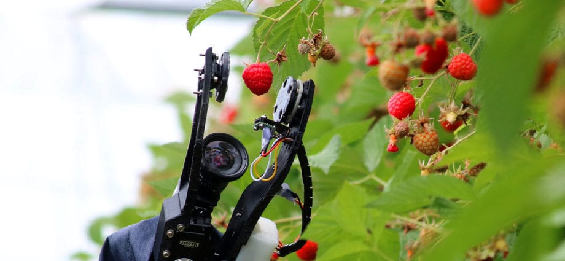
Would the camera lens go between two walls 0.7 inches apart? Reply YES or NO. NO.
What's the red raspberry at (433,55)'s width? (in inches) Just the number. 0.8
